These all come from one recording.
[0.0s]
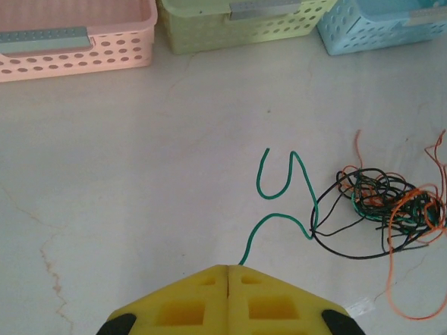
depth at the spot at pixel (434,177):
38.8cm
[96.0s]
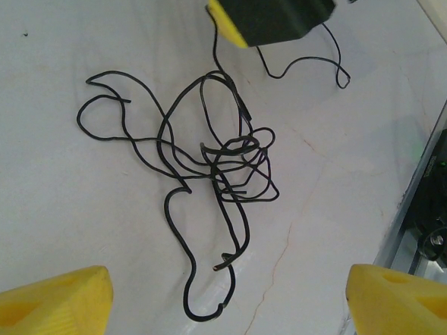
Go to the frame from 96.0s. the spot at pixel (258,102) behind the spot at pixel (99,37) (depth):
5.3cm
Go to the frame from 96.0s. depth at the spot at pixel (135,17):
21.6cm
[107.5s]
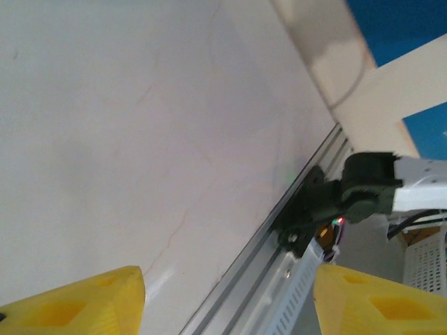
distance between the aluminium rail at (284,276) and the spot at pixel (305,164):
21.7cm
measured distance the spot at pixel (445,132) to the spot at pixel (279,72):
37.7cm
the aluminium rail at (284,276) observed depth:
41.4cm
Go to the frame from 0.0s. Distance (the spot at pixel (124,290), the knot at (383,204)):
29.3cm
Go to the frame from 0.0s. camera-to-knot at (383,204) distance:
33.8cm
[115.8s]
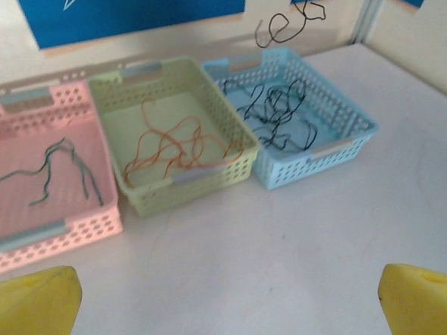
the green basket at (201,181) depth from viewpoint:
43.8cm
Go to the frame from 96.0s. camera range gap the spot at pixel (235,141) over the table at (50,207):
6.0cm
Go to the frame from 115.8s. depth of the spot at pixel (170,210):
46.0cm
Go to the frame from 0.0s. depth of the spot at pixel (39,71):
31.1cm
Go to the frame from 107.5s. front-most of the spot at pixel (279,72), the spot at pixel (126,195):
the spot at pixel (126,195)
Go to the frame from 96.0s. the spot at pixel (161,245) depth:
17.8cm
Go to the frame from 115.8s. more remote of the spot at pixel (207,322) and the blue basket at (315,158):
the blue basket at (315,158)
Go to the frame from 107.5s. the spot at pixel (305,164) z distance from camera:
55.0cm
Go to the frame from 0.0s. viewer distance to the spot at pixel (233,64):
37.8cm
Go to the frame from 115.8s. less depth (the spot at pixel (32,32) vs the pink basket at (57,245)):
the pink basket at (57,245)
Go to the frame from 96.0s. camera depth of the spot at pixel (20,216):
14.8cm
